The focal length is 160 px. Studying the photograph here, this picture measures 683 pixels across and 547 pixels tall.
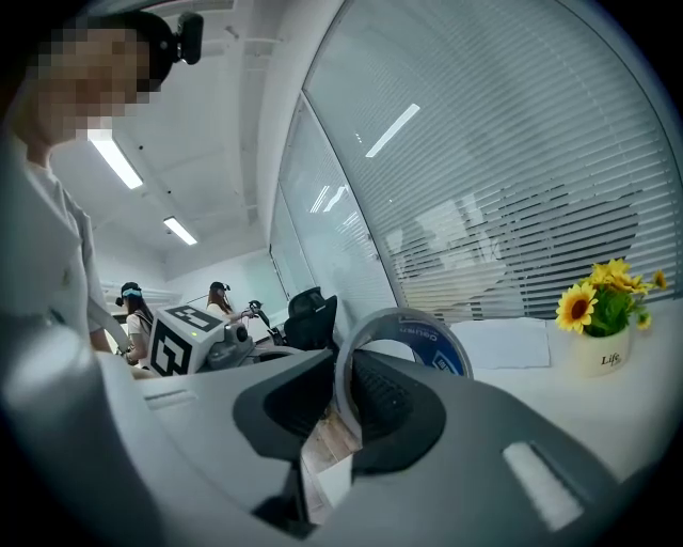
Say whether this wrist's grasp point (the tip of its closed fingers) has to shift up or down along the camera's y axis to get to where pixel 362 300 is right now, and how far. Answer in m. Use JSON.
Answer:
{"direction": "down", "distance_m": 0.137}

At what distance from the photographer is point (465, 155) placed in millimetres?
320

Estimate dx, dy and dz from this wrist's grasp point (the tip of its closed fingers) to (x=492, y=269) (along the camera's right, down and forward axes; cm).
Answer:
(43.5, -5.7, 25.8)

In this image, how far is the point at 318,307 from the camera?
106.7cm

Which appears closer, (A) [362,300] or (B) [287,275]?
(A) [362,300]

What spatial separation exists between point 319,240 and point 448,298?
1.007 meters

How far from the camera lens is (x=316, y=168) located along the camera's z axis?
3.112 ft

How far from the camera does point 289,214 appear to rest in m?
1.745

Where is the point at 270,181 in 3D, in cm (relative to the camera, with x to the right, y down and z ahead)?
(-103.8, -127.7, 199.1)

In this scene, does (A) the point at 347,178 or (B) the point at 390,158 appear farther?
(A) the point at 347,178

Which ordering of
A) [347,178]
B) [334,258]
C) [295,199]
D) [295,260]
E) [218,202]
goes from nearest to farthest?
[347,178] < [334,258] < [295,199] < [295,260] < [218,202]

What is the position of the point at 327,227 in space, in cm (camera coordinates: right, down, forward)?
(-11.5, -30.5, 108.5)

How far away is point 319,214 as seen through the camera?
1.123 m

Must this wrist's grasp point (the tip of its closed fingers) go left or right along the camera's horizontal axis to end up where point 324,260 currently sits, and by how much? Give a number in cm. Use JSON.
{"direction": "left", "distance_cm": 14.6}

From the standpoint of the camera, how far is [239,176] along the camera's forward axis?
2.555m

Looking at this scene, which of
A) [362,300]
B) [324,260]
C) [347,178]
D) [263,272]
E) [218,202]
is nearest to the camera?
[347,178]

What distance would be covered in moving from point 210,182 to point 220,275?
2.599 meters

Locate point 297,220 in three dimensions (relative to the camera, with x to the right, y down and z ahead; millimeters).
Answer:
(-485, -527, 1598)

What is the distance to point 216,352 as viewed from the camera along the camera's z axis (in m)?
0.110

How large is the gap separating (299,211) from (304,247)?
38.0 centimetres

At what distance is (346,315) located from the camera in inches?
51.49

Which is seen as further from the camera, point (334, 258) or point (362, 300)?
point (334, 258)

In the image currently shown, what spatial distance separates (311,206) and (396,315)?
1.255 m

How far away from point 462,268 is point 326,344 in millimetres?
1105

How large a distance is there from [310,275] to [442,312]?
4.743 ft

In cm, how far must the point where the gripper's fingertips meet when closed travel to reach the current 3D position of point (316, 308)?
98.6

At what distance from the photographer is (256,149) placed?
7.193 feet
